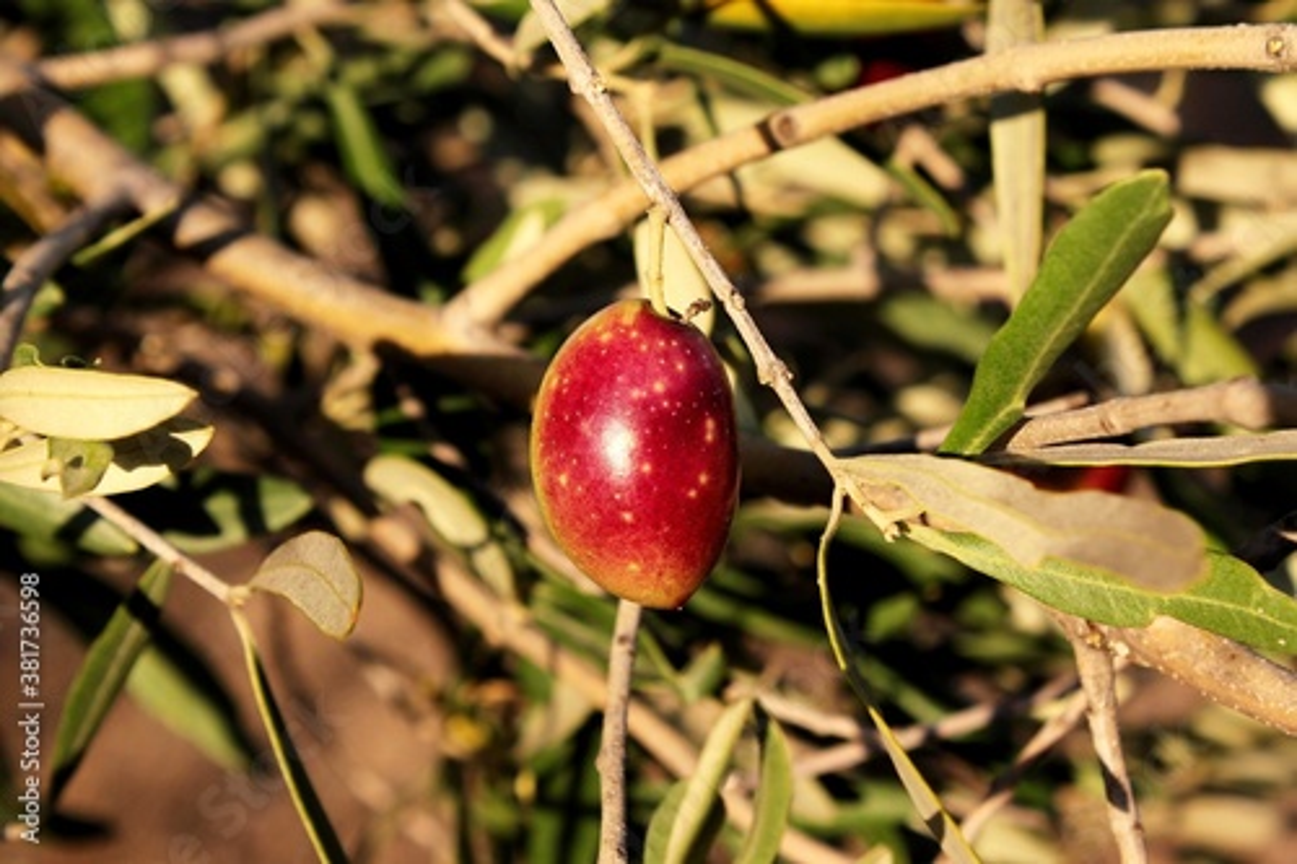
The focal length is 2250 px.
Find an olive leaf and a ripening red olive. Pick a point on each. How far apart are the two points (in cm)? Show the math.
Olive leaf: pixel (1028, 517), depth ~ 15.5 cm
Ripening red olive: pixel (636, 452), depth ~ 17.5 cm
Difference across the image ~ 2.7 cm
Depth difference = 17.5 - 15.5 = 2.0 cm
Straight-line distance = sqrt(difference across the image**2 + depth difference**2) = sqrt(2.7**2 + 2.0**2) = 3.4 cm
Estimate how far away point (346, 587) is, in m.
0.177
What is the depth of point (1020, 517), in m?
0.155
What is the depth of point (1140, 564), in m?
0.147
